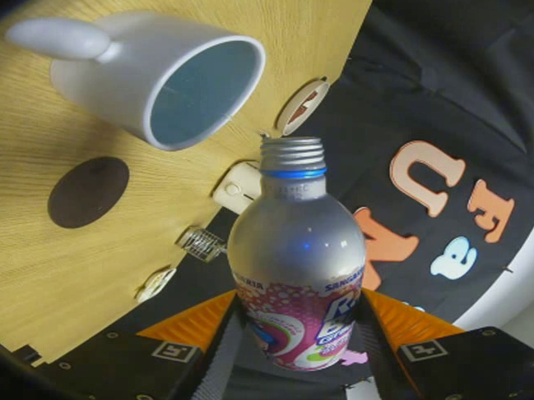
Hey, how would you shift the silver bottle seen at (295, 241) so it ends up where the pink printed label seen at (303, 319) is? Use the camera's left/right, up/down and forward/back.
0.4 centimeters to the right; 4.6 centimeters down; 0.8 centimeters forward.
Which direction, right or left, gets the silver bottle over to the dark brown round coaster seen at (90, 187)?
Left.
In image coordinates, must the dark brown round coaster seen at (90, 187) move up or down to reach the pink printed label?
Down.
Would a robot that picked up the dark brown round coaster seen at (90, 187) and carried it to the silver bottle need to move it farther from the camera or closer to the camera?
Closer.
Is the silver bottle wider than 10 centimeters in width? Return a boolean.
False
